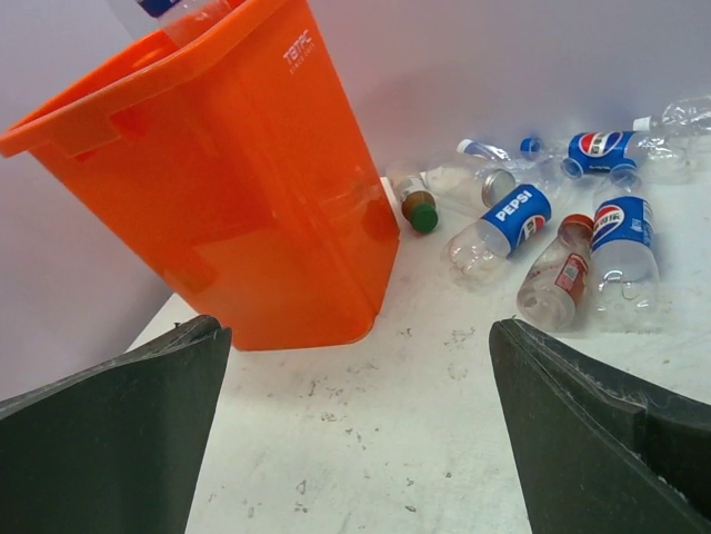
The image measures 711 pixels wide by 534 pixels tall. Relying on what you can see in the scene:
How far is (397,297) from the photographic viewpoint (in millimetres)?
638

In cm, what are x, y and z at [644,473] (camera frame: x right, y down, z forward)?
(4.2, 3.0, 6.8)

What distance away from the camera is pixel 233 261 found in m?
0.545

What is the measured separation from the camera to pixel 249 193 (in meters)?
0.462

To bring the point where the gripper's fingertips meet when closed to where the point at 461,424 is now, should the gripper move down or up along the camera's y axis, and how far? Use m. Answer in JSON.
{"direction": "down", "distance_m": 0.135}

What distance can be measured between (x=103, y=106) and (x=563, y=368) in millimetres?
420

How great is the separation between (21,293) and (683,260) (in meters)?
0.885

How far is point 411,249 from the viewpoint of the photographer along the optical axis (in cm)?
69.8

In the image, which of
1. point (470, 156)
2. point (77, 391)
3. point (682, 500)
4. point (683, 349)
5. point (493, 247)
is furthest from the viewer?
point (470, 156)

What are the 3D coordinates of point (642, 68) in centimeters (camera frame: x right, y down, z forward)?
(36.5, -25.2, 59.8)

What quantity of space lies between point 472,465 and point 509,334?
0.347 meters

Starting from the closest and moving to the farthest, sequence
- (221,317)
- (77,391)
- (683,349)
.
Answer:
(77,391), (683,349), (221,317)

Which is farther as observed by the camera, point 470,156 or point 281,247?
point 470,156

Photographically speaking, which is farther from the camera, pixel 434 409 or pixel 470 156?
pixel 470 156

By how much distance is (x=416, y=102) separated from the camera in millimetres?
770

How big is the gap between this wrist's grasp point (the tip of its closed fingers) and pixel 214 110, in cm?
31.7

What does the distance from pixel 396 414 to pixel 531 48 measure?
50.6cm

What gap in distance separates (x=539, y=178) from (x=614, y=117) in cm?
13.8

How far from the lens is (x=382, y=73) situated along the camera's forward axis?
2.485 ft

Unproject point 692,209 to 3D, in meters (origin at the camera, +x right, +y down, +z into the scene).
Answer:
(0.383, -0.065, 0.533)

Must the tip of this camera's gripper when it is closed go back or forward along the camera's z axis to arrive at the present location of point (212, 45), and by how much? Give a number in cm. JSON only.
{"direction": "forward", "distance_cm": 22.4}

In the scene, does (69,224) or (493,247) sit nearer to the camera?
(493,247)

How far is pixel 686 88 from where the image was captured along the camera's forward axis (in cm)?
59.3

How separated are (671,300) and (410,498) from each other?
12.47 inches

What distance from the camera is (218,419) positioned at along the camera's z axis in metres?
0.614

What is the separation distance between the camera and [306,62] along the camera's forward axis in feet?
1.679

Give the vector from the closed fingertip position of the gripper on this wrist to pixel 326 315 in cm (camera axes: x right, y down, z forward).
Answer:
(-3.6, 4.0, 43.5)
